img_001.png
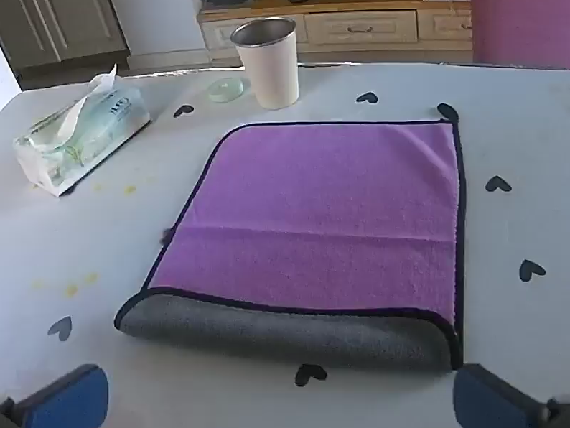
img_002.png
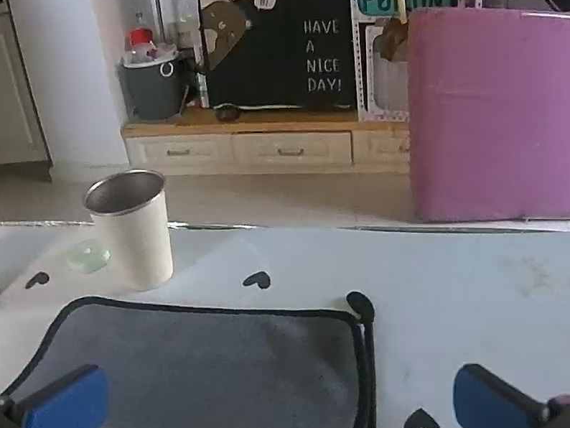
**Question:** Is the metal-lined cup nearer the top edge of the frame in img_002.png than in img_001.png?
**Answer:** no

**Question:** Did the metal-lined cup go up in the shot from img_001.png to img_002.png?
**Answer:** no

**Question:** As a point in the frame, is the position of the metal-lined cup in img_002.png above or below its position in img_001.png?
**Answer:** below

